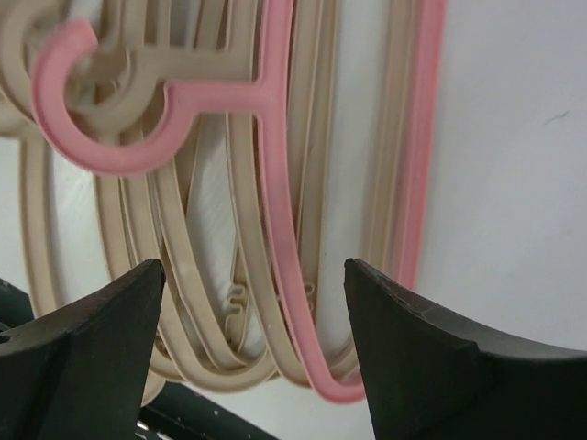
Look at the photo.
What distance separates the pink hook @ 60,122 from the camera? roughly 185 mm
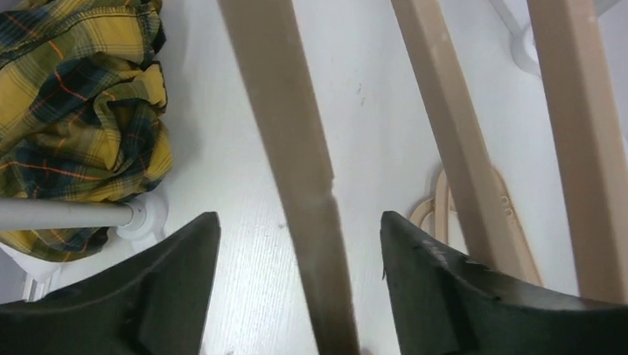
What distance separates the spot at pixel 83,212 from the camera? roughly 328 mm
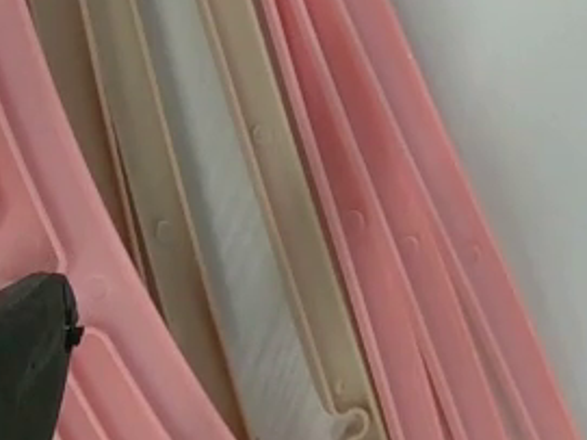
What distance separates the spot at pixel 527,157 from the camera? roughly 297 mm
